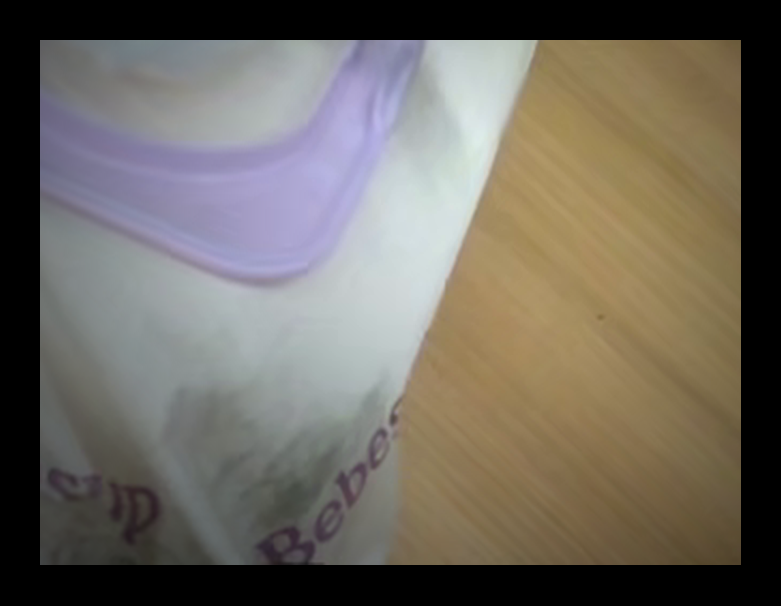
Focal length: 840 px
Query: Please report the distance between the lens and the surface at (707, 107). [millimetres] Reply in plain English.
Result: About 394 mm from the camera.
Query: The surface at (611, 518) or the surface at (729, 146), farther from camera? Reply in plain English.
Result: Farther: the surface at (729, 146)
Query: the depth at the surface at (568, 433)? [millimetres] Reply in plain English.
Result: Its depth is about 239 mm.
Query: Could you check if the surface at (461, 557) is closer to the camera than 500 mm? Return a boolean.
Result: true
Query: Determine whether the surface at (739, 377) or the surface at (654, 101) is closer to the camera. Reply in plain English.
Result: The surface at (739, 377) sits closer.
